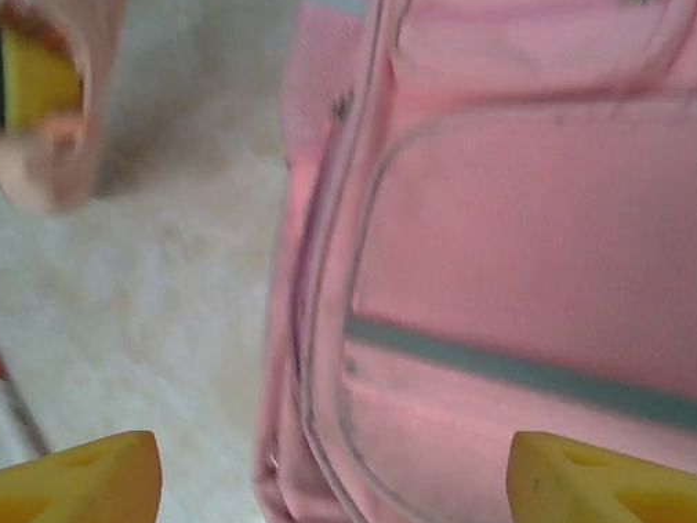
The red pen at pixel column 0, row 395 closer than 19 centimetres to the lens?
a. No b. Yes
a
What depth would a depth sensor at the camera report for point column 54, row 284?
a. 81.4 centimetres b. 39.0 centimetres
b
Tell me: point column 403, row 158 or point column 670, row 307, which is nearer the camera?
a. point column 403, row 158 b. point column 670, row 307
b
